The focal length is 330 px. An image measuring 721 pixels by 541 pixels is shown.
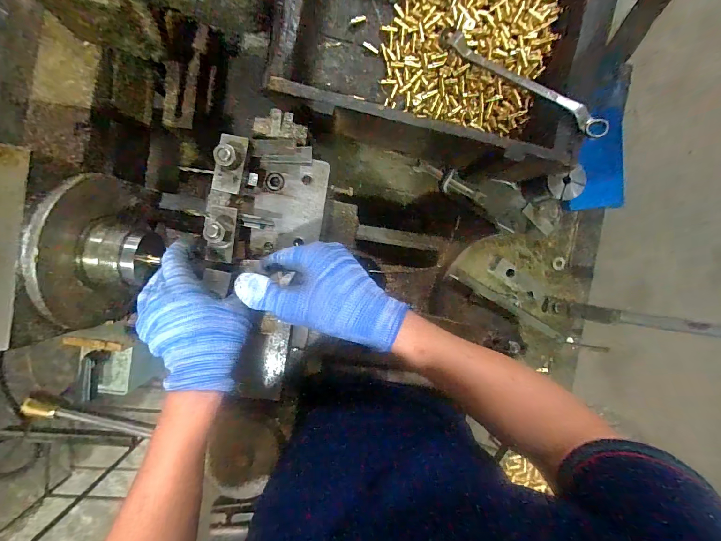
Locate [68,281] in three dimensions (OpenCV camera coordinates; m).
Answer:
(-0.260, 0.010, 0.294)

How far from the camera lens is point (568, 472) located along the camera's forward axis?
26.1 centimetres

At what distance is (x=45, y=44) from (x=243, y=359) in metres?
0.453

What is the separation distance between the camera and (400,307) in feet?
0.926

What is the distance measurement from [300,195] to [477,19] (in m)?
0.395

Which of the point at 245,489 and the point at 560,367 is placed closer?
the point at 245,489

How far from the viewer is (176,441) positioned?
26.1 centimetres

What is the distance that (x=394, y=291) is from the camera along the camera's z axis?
46.7cm

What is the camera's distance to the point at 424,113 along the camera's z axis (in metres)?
0.514

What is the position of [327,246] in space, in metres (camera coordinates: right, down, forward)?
(-0.028, -0.020, 0.279)

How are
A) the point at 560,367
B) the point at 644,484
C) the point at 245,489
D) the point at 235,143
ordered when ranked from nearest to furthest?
1. the point at 644,484
2. the point at 235,143
3. the point at 245,489
4. the point at 560,367

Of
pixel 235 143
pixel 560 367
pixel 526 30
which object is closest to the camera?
pixel 235 143

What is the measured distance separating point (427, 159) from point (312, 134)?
196 millimetres

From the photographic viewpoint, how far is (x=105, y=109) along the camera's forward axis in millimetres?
443

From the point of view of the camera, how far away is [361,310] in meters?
0.265

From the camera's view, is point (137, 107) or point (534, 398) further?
point (137, 107)

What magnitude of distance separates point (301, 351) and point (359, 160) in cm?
33.0

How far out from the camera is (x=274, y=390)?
1.322ft

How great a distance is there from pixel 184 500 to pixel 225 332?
131 mm

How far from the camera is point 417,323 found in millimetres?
293

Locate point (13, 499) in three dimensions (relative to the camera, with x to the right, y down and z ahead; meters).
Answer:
(-1.291, 0.854, 1.230)

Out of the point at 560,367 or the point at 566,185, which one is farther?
the point at 560,367

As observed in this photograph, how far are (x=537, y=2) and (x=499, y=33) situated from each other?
2.60 inches
